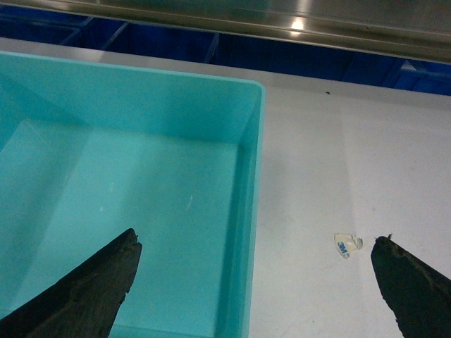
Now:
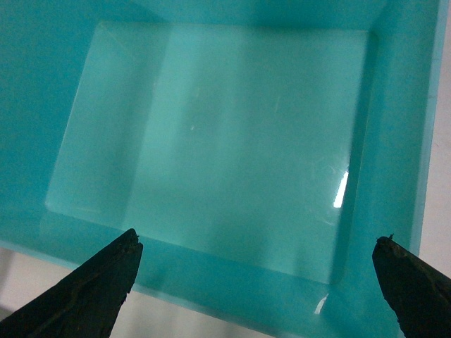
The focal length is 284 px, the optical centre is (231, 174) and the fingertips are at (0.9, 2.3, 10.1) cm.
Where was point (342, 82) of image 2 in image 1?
[223, 177]
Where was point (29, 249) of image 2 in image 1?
out of view
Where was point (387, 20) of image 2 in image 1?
[247, 139]
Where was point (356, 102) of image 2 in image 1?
[232, 191]
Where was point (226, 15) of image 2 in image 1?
[141, 124]
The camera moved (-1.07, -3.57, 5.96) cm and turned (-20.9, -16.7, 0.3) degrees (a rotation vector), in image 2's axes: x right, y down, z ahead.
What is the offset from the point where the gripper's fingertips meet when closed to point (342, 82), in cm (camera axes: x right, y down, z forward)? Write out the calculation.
Match in image 1: (223, 177)
Lens distortion: small
Corrected for the turn = (223, 177) rotated by (20.9, 16.7, -0.3) degrees = (311, 66)
Parallax in x = 311 - 342 = -31 px
Pixels from centre = 311 - 231 = 80 px
Depth = (focal length · move right - pixels from centre · move ahead) / parallax = (284 · (-1.07) - 80 · 5.96) / (-31) = (-303.88 - 476.8) / (-31) = -780.68 / (-31) = 25.2 cm
Right of the camera = (x - centre x) · depth / focal length = (342 - 231) · 25.2 / 284 = 9.8 cm
Down from the camera = (y - centre y) · depth / focal length = (82 - 174) · 25.2 / 284 = -8.2 cm
From the fingertips = (right, down, depth) - fingertips = (9.8, -8.2, 25.2) - (0.9, 2.3, 10.1) = (8.9, -10.5, 15.1) cm
Between the fingers? no
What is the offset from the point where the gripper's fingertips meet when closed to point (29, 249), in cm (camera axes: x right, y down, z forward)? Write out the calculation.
Match in image 1: out of view, so can't triangulate
Depth by eye ≈ 18.3 cm
Right of the camera = (x - centre x) · depth / focal length = (29 - 231) · 18.3 / 284 = -13.0 cm
Down from the camera = (y - centre y) · depth / focal length = (249 - 174) · 18.3 / 284 = 4.8 cm
From the fingertips = (right, down, depth) - fingertips = (-13.0, 4.8, 18.3) - (0.9, 2.3, 10.1) = (-13.9, 2.5, 8.2) cm
Between the fingers? no
